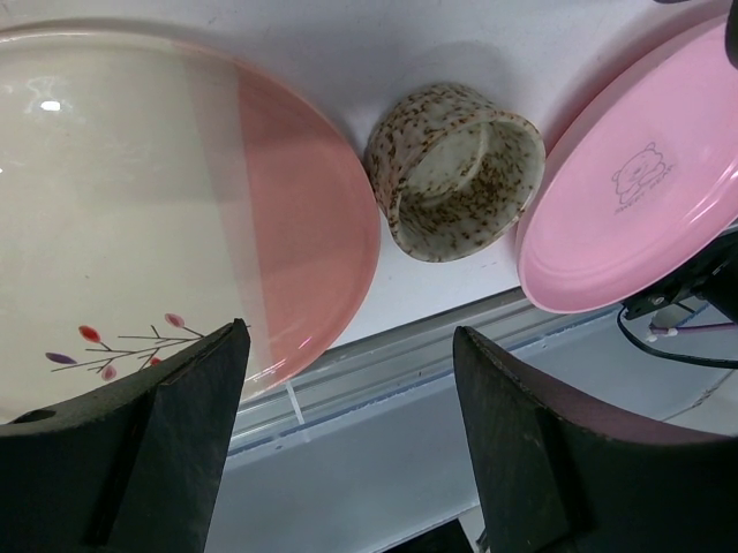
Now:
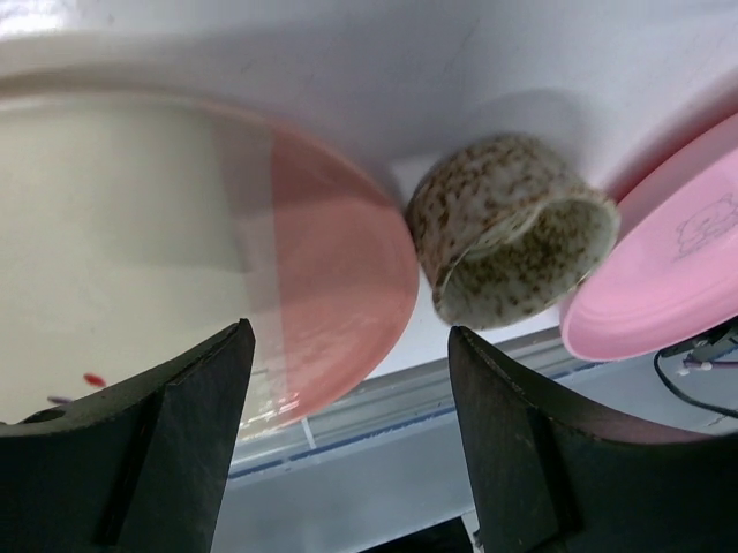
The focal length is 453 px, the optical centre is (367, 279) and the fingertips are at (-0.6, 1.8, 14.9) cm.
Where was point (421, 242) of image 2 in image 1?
[376, 180]
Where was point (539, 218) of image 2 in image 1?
[482, 163]
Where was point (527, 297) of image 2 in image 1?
[477, 231]
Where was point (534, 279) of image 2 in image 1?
[482, 215]
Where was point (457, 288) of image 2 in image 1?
[414, 227]
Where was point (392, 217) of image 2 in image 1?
[351, 159]
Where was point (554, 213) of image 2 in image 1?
[493, 156]
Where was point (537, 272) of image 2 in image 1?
[485, 209]
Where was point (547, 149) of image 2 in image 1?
[476, 92]
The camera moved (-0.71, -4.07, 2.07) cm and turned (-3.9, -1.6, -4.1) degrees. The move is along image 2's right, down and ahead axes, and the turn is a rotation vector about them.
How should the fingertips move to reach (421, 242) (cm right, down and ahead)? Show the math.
Match in image 1: (376, 180)
Lens distortion: small
Without the rotation = (376, 180) rotated by (3.9, 1.6, 4.1) degrees = (397, 148)
Parallax in y = 148 - 242 = -94 px
Pixels from centre = 148 - 279 = -131 px
Depth = (focal length × move down - pixels from centre × move ahead) / parallax = (453 × (-4.07) - (-131) × 2.07) / (-94) = (-1843.71 - (-271.17)) / (-94) = -1572.54 / (-94) = 16.7 cm
Right of the camera = (x - centre x) × depth / focal length = (421 - 367) × 16.7 / 453 = 2.0 cm
Down from the camera = (y - centre y) × depth / focal length = (242 - 279) × 16.7 / 453 = -1.4 cm
From the fingertips = (right, down, depth) - fingertips = (2.0, -1.4, 16.7) - (-0.6, 1.8, 14.9) = (2.6, -3.2, 1.8) cm
Would the fingertips close on that exact spot? no
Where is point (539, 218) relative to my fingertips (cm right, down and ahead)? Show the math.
Match in image 1: (482, 163)
Lens distortion: small
Without the rotation = (482, 163) rotated by (3.9, 1.6, 4.1) degrees = (507, 138)
Parallax in y = 138 - 218 = -80 px
Pixels from centre = 138 - 279 = -141 px
Depth = (focal length × move down - pixels from centre × move ahead) / parallax = (453 × (-4.07) - (-141) × 2.07) / (-80) = (-1843.71 - (-291.87)) / (-80) = -1551.84 / (-80) = 19.4 cm
Right of the camera = (x - centre x) × depth / focal length = (539 - 367) × 19.4 / 453 = 7.4 cm
Down from the camera = (y - centre y) × depth / focal length = (218 - 279) × 19.4 / 453 = -2.6 cm
From the fingertips = (right, down, depth) - fingertips = (7.4, -2.6, 19.4) - (-0.6, 1.8, 14.9) = (8.0, -4.4, 4.5) cm
Would the fingertips close on that exact spot? no
